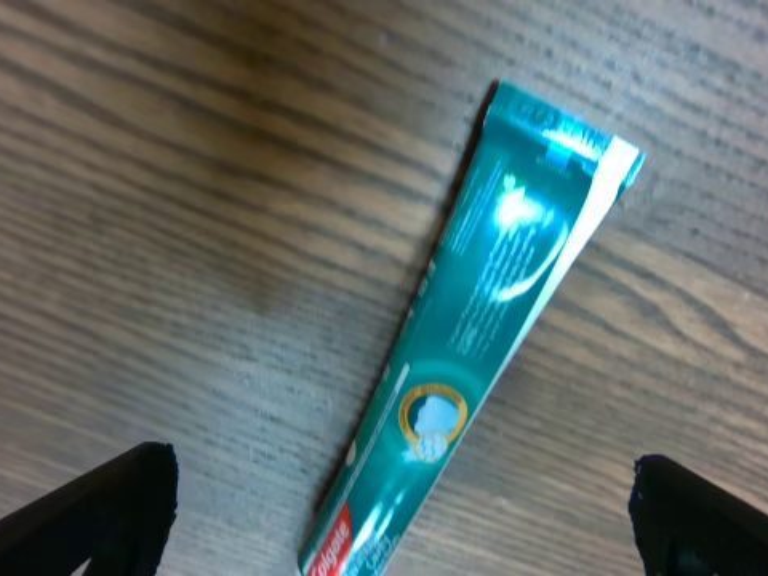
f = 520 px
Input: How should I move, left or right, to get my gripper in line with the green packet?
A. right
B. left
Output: A
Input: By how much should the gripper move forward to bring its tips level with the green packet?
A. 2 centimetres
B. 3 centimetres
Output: B
